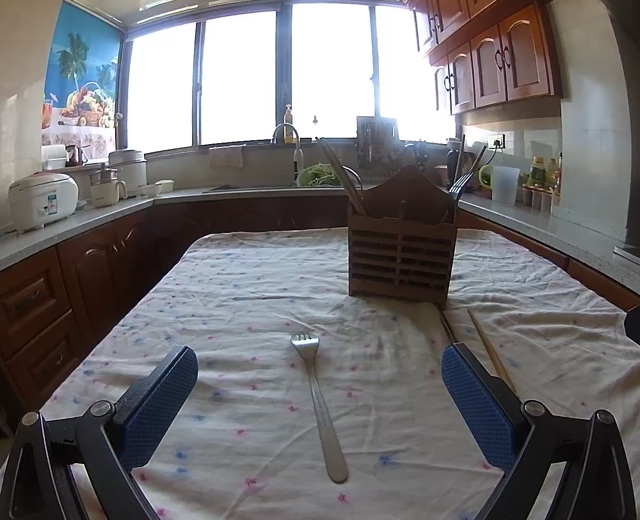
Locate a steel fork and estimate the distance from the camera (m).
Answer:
(320, 401), 0.230 m

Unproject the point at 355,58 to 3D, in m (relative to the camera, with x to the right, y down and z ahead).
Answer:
(0.267, -1.482, 1.819)

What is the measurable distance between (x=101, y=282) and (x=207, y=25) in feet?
6.792

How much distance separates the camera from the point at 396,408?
219mm

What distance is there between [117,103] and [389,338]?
8.459ft

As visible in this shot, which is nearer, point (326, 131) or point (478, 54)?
point (478, 54)

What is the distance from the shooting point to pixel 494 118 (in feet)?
4.611

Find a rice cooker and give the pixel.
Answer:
[42,201]

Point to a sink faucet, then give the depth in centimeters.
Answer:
[298, 156], 172.8 centimeters

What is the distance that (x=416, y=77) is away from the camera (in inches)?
73.17

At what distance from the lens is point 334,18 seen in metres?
1.703

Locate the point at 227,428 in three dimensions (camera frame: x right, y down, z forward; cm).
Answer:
(-7.1, 13.0, 19.6)

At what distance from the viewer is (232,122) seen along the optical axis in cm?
195.4

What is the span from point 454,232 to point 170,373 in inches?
13.67

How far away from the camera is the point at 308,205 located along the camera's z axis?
139.7 centimetres

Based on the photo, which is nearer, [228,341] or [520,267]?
[228,341]

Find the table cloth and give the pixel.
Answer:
[244,291]

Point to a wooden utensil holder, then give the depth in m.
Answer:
(401, 252), 0.382 m

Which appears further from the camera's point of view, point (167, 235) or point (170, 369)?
point (167, 235)

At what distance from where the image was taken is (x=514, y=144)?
1353mm

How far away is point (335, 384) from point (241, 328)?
0.142 m

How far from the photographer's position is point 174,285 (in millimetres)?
451
